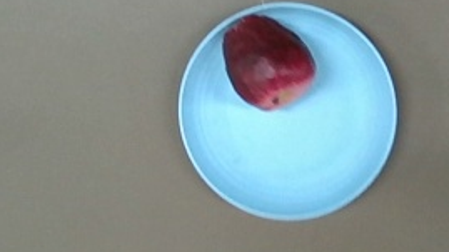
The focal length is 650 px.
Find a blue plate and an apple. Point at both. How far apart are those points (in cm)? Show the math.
Blue plate: pixel (299, 142), depth ≈ 60.4 cm
Apple: pixel (271, 62), depth ≈ 52.5 cm
Difference in the image plane ≈ 7.9 cm
Depth difference = 60.4 - 52.5 = 7.9 cm
Straight-line distance = sqrt(difference in the image plane^2 + depth difference^2) = sqrt(7.9^2 + 7.9^2) = 11.2 cm
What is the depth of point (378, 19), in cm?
59.3
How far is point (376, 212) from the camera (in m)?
0.610
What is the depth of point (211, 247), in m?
0.627
